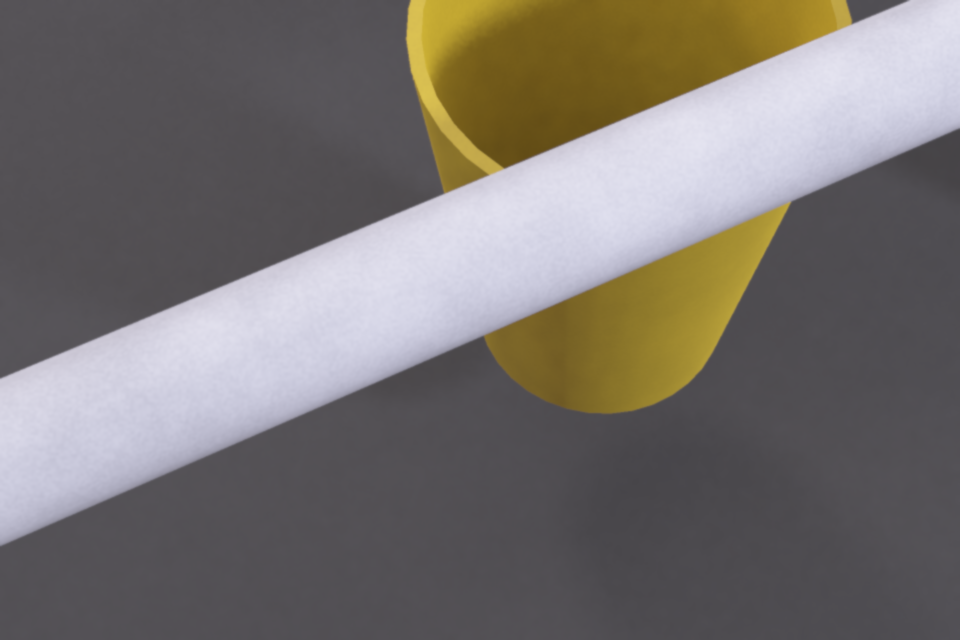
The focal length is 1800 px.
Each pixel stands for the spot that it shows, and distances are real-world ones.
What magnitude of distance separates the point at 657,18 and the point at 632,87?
25 millimetres

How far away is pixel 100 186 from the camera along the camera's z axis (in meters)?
0.536

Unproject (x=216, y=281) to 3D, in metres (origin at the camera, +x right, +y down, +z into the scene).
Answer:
(-0.076, -0.011, 0.521)

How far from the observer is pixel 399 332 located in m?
0.305

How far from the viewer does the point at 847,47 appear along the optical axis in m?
0.326

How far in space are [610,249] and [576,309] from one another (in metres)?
0.077

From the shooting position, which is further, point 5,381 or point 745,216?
point 745,216

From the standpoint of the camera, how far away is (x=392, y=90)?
552 millimetres

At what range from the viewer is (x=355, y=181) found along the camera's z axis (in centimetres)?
53.7

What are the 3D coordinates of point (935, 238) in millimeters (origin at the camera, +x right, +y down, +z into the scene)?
(133, -24, 526)

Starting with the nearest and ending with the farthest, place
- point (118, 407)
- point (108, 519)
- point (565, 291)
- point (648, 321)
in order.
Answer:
point (118, 407) < point (565, 291) < point (648, 321) < point (108, 519)

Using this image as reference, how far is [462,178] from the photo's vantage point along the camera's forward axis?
36.4cm

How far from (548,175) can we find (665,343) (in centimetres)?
10.7

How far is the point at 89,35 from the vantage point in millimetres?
563

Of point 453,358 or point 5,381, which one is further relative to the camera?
point 453,358

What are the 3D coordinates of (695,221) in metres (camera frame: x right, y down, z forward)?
(0.038, -0.017, 0.319)

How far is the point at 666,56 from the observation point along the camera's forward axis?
0.427 meters

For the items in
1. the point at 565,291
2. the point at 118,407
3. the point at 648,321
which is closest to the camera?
the point at 118,407

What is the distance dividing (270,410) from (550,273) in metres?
0.053

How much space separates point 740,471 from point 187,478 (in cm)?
15.1

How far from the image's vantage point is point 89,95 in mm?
552

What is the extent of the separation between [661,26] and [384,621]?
0.559ft

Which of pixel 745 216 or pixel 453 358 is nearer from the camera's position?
pixel 745 216
